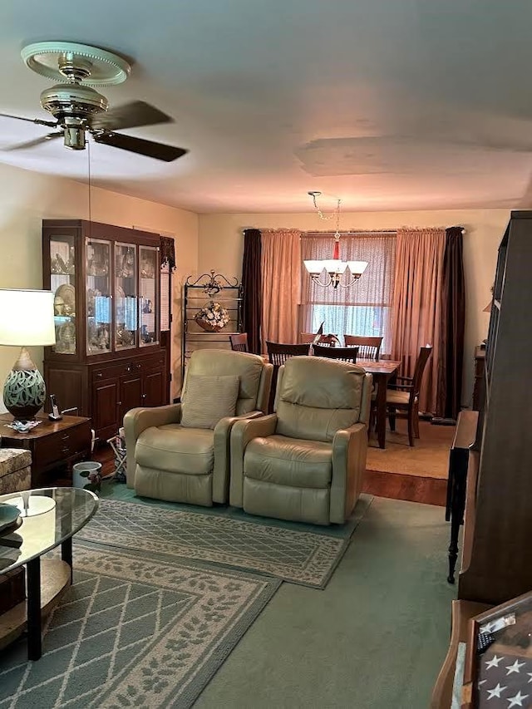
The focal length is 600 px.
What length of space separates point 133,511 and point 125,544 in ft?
1.73

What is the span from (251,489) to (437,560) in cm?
121

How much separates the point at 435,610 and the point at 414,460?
8.51 ft

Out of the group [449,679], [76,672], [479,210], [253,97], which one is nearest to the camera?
[449,679]

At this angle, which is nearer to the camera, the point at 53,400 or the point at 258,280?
the point at 53,400

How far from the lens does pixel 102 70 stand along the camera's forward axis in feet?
8.16

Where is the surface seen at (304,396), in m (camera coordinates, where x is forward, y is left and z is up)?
(4.39, -0.28, -0.30)

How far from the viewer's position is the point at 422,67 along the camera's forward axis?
7.91 ft

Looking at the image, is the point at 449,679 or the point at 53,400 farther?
the point at 53,400

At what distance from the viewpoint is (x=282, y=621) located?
8.98 ft

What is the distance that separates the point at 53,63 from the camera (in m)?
2.48

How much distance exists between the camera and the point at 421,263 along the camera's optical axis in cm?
692

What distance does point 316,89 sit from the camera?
270 centimetres

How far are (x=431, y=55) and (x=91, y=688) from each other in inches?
106

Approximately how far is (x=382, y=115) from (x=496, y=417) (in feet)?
6.14

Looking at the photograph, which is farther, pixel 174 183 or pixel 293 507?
pixel 174 183

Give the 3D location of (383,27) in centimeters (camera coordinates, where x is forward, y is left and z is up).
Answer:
(205, -40, 111)

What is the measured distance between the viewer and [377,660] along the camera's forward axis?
2.47m

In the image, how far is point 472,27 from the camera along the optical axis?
80.1 inches

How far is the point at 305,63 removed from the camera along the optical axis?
2.40 metres

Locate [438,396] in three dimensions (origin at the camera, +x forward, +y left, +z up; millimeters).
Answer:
(6945, -1991, -489)

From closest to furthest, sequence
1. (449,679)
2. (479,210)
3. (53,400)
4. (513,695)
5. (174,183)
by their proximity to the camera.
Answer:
(513,695) < (449,679) < (53,400) < (174,183) < (479,210)

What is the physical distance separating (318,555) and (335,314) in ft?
14.3
